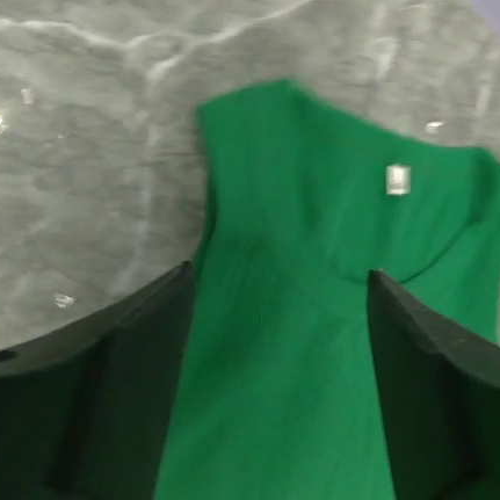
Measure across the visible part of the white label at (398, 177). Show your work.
Physical size ≈ 1.9 cm
Opposite edges: (398, 165), (398, 194)
Apparent size = 194 − 165 = 29 px
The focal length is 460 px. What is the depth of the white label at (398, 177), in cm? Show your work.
Depth = focal length × physical size ÷ apparent size = 460 × 1.9 ÷ 29 = 30.1 cm
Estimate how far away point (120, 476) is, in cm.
9.1
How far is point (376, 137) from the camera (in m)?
0.292
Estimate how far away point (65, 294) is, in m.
0.212
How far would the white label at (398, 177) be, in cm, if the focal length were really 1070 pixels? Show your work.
Depth = focal length × physical size ÷ apparent size = 1070 × 1.9 ÷ 29 = 70.1 cm
